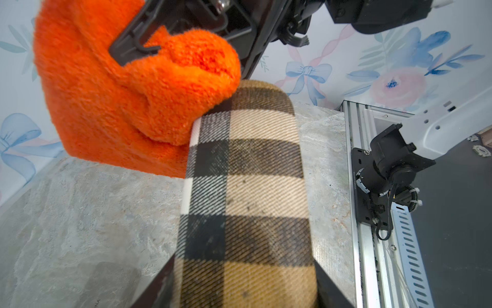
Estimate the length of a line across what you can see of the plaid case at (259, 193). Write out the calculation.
Real size ≈ 5.6 cm
Edges: (183, 193), (306, 193)
Size in the image = 306 - 183 = 123 px
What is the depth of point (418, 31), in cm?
42.5
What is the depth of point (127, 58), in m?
0.08
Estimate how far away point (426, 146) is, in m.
0.27
